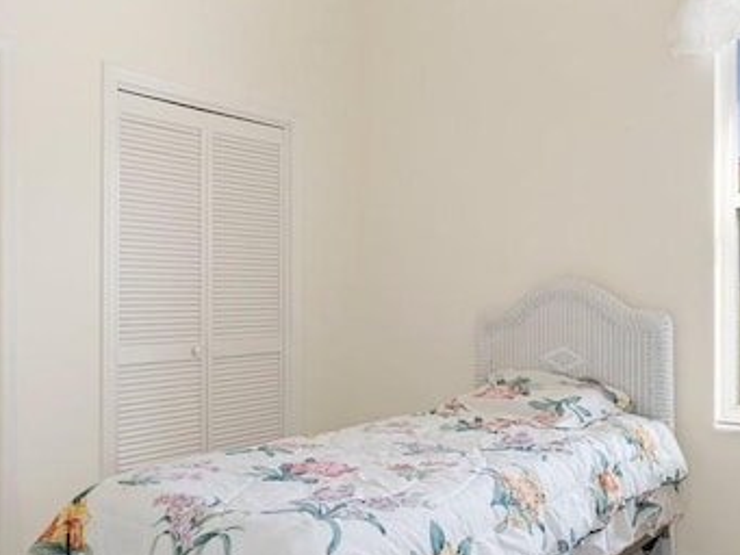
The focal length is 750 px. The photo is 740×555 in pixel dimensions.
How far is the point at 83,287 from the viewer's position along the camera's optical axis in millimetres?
3257

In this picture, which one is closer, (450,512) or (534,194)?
(450,512)

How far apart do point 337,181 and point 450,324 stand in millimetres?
1063

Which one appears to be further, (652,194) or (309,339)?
(309,339)

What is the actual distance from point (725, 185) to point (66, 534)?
264 cm

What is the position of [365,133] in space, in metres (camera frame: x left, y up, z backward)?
(0.01, 0.83, -4.39)

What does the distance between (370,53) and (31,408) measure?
8.40 feet

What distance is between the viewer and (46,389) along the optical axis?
10.3ft

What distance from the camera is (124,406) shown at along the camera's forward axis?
339 centimetres

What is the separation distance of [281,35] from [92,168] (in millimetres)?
1283

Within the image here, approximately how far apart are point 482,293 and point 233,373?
130 cm

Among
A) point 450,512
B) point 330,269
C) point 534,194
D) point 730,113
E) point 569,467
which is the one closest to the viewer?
point 450,512

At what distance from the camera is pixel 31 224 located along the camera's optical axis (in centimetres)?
312

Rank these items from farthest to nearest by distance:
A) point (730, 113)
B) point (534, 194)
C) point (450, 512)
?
point (534, 194) > point (730, 113) > point (450, 512)

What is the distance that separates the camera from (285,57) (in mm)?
4049

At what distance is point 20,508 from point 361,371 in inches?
72.3

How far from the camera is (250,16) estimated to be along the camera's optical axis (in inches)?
153

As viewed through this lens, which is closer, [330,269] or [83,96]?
[83,96]

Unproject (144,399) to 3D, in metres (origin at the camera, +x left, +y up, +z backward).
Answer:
(0.98, -0.55, -3.46)

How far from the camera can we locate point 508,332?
11.6 feet

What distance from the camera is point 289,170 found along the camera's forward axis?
4048mm

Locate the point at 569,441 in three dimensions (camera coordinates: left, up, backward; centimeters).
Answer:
(-69, -57, -250)

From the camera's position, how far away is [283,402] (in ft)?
13.1
